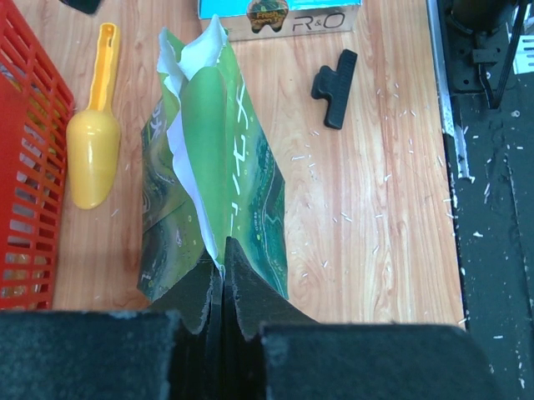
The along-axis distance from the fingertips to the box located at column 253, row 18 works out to 0.36 m.
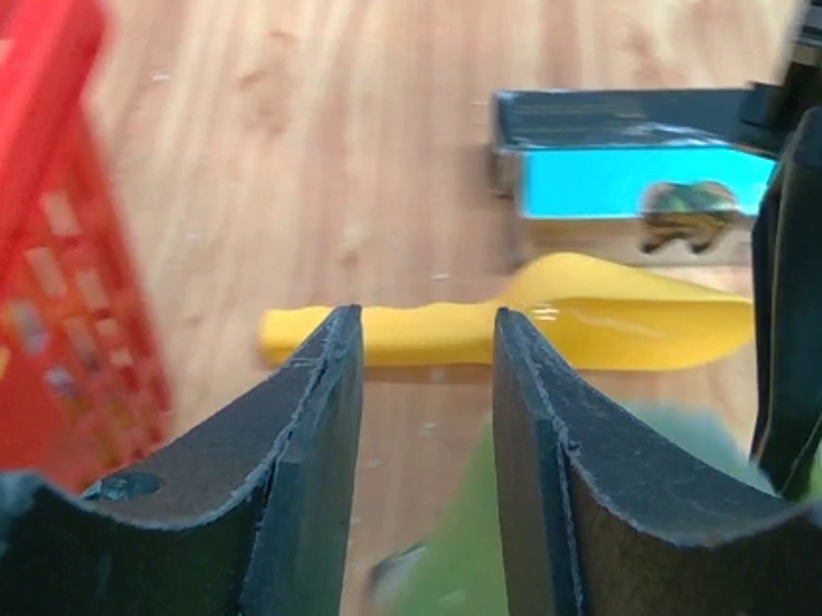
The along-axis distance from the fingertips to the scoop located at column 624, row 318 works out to 0.12 m.
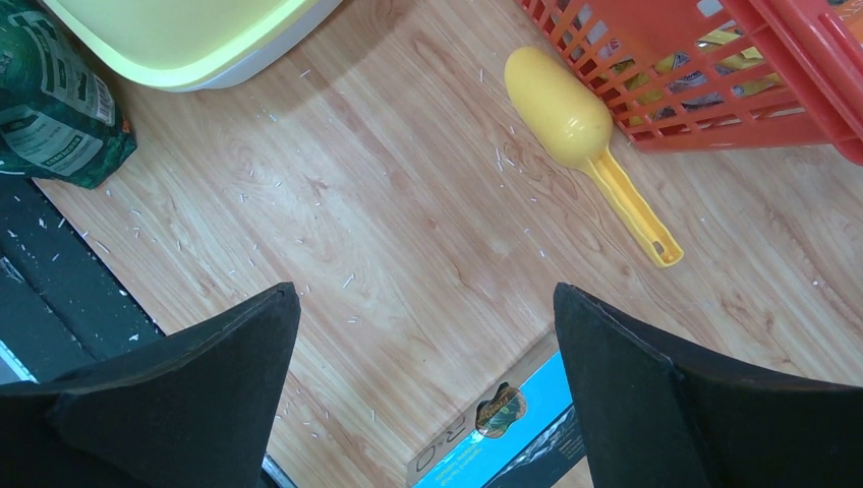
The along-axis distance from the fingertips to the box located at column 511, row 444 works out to 0.02 m.
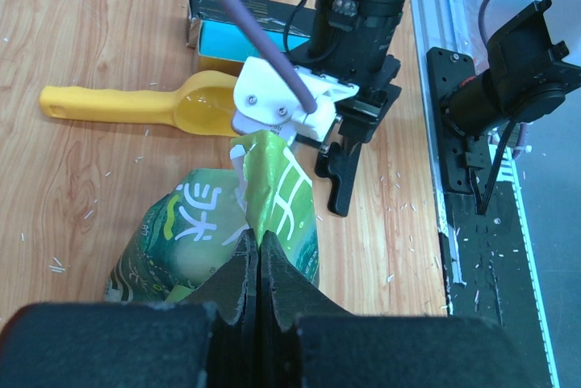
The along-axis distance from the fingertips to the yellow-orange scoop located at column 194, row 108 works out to 0.17 m.
